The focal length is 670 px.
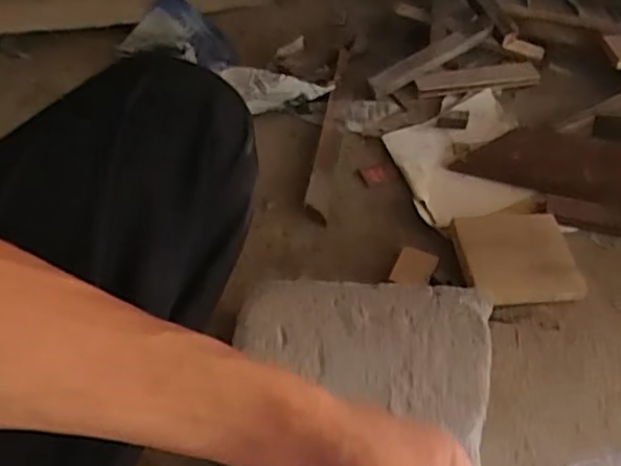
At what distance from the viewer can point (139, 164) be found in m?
0.407

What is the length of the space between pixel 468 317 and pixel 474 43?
1.510 feet

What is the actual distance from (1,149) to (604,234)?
65.0 cm

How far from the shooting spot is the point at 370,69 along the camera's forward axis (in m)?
0.960

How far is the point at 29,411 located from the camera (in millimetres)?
322

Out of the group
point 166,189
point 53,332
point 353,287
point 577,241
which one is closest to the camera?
point 53,332

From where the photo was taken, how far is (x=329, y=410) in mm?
334

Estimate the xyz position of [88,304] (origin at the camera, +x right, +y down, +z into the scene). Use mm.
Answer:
(-106, 34, 332)

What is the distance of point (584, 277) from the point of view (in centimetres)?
74.2

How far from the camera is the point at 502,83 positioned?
3.043 ft

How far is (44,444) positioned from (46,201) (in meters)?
0.142

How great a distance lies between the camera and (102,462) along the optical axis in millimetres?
384

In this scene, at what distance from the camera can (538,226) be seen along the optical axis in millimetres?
776

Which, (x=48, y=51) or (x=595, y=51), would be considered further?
(x=48, y=51)

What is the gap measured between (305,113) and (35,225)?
0.534 m

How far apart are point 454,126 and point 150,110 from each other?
1.894 ft

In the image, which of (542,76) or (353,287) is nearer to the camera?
(353,287)

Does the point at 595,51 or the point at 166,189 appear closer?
the point at 166,189

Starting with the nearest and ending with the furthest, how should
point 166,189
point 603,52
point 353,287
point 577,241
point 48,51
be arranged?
point 166,189 < point 353,287 < point 577,241 < point 603,52 < point 48,51

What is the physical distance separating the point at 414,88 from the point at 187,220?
597mm

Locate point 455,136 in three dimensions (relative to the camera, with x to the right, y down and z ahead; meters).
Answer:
(0.193, -0.129, 0.879)

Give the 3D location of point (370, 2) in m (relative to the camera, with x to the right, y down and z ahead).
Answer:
(0.091, -0.347, 0.997)

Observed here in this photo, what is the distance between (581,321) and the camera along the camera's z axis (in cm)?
71.3
